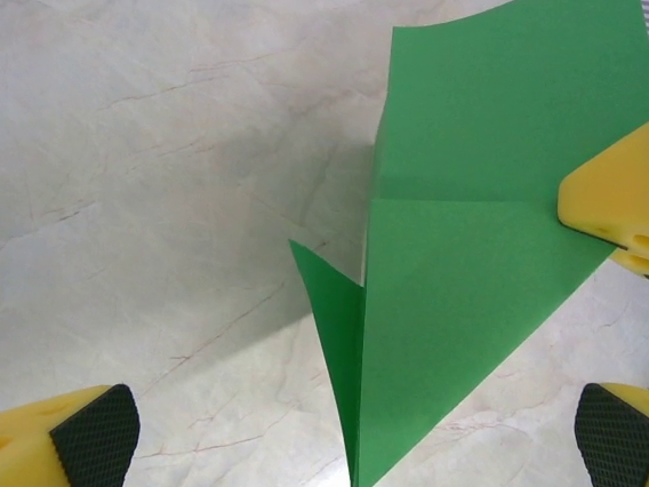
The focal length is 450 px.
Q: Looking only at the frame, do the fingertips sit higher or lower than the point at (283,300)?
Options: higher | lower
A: lower
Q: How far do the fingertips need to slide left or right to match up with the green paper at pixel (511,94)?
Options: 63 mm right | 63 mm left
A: 63 mm right
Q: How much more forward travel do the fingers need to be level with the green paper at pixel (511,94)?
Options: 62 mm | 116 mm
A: 116 mm
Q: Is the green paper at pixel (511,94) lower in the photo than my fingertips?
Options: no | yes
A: no
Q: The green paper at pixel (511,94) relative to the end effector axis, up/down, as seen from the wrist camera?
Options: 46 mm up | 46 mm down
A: 46 mm up
